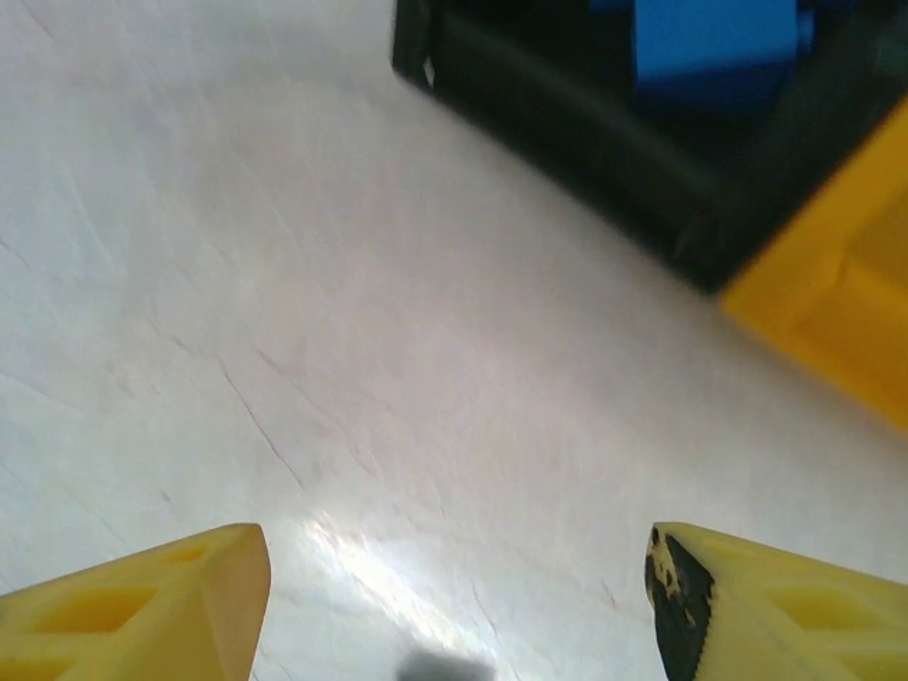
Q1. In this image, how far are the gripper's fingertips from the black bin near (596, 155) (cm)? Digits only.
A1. 10.4

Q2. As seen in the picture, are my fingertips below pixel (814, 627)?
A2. no

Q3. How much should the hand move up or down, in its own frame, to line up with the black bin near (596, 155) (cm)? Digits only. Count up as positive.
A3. 5.2

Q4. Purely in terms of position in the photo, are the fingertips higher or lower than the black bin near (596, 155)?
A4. lower

